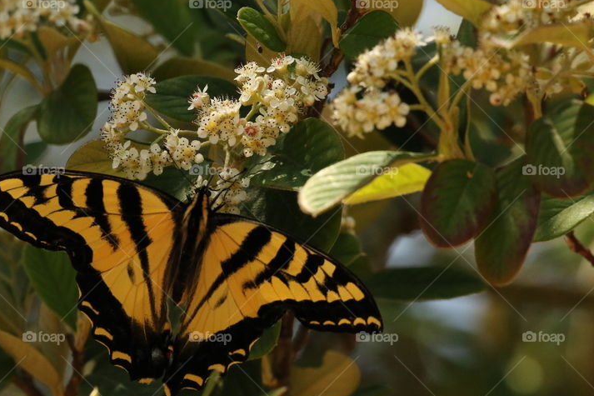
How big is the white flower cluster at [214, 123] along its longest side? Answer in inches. 1.9
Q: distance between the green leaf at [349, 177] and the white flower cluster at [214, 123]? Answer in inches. 1.5
